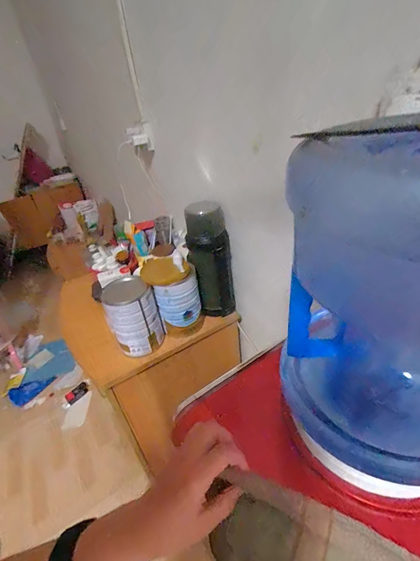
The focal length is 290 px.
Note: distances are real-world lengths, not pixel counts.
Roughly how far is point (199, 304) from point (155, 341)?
15.6cm

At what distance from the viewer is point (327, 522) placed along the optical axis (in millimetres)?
257

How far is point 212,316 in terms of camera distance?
0.850 m

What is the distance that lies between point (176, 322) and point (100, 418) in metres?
1.185

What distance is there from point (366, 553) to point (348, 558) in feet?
0.052

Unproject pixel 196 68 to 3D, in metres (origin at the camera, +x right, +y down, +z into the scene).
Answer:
(-0.040, -0.648, 0.890)

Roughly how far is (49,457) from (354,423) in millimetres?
1842

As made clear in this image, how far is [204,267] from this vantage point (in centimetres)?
78.4

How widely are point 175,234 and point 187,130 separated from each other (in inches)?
17.58

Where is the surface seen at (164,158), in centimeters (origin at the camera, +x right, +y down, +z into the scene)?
(-20.3, -54.7, 130.3)

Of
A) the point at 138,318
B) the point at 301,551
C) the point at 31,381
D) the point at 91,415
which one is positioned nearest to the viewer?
the point at 301,551

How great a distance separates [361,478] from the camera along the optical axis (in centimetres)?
29.0

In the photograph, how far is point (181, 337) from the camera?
2.692 ft

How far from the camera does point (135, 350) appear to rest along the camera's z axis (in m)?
0.776

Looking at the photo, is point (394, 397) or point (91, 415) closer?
point (394, 397)

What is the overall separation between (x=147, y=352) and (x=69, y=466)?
1265 millimetres

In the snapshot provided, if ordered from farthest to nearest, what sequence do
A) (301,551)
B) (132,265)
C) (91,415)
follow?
(91,415), (132,265), (301,551)

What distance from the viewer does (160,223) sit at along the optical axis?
110.7 centimetres

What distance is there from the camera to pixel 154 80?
34.11 inches

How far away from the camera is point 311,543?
252mm

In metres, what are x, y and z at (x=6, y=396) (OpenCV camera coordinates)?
(-1.241, 0.708, 1.772)

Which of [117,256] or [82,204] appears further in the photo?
[82,204]

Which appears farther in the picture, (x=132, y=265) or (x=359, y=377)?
(x=132, y=265)
